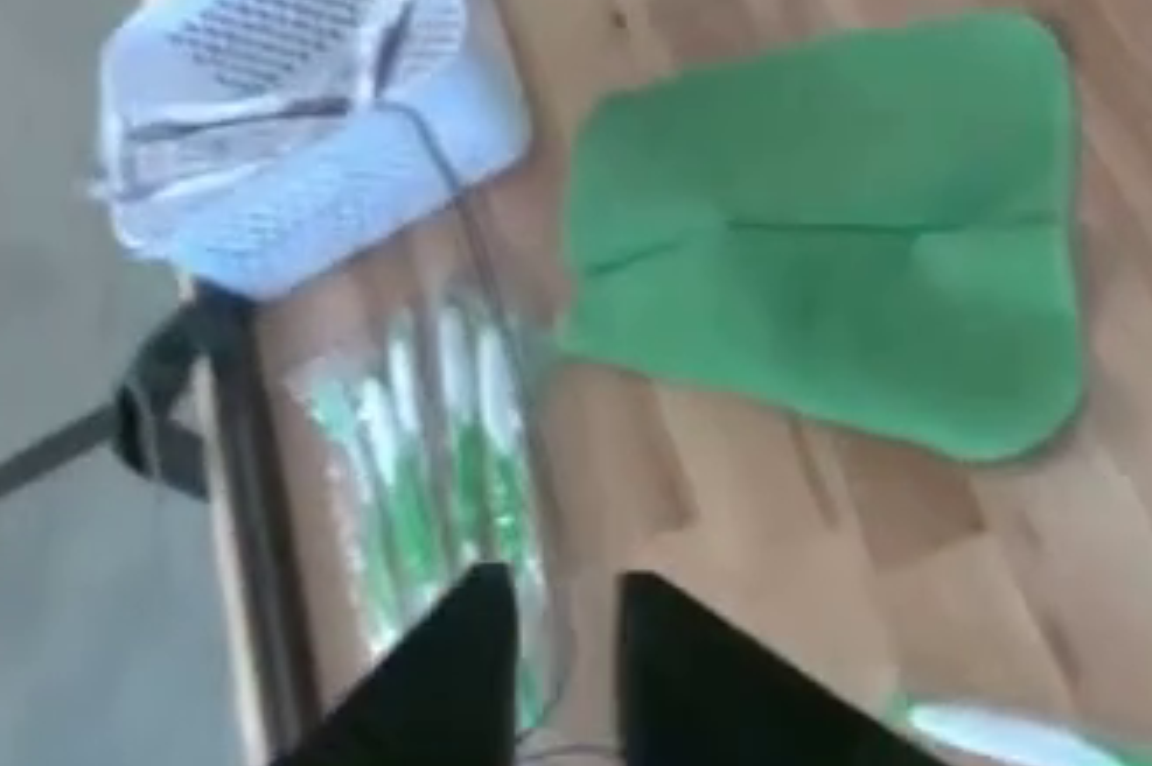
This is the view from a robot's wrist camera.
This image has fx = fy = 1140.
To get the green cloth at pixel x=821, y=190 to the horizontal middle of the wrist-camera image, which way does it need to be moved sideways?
left
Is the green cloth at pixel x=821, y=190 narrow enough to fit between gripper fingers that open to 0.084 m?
No.
